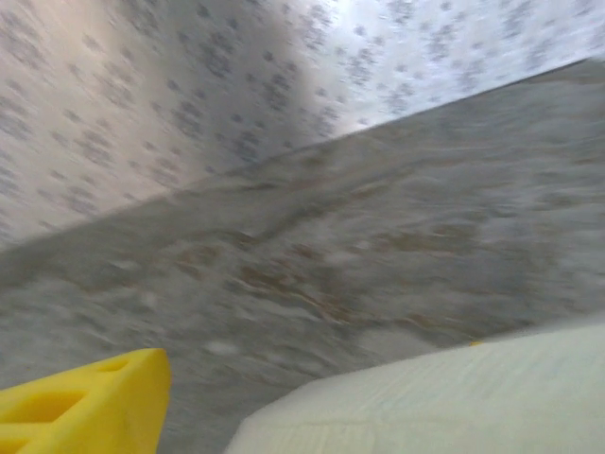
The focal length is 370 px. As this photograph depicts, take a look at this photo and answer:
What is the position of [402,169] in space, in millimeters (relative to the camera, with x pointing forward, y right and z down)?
(491, 126, -76)

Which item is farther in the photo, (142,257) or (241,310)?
(142,257)

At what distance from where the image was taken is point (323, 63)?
0.464 meters

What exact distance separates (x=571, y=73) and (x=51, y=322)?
2.625 feet

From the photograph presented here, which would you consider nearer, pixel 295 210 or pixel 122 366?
pixel 122 366

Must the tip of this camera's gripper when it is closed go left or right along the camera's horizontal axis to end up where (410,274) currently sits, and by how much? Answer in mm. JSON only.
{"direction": "right", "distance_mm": 108}

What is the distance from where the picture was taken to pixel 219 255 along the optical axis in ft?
1.447

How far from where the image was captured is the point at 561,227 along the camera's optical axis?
0.400 meters

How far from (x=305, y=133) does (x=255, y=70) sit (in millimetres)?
119

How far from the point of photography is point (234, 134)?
1.624 feet

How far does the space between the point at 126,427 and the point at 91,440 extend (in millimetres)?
12

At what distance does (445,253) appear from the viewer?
0.401 m

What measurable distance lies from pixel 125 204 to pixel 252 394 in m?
0.331

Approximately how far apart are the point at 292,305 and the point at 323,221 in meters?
0.116

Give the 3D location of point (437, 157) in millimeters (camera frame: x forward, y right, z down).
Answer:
(497, 175, -94)

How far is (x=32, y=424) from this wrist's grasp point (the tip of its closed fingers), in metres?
0.057

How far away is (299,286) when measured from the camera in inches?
15.75

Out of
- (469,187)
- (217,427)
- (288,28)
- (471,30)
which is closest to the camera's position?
(217,427)

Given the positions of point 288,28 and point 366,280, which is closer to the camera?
point 366,280

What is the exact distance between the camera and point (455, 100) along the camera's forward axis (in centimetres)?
57.2

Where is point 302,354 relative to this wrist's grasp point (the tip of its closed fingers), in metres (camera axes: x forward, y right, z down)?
(0.259, -0.005, 0.085)

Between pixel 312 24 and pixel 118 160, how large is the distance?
0.950 feet

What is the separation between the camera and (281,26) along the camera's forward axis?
417 millimetres

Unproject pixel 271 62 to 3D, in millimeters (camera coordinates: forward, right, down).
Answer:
(442, -42, -197)

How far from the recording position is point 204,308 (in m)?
0.398

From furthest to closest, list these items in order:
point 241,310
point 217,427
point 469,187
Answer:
point 469,187
point 241,310
point 217,427

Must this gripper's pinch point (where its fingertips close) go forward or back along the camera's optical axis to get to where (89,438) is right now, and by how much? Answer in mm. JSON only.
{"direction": "back", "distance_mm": 30}
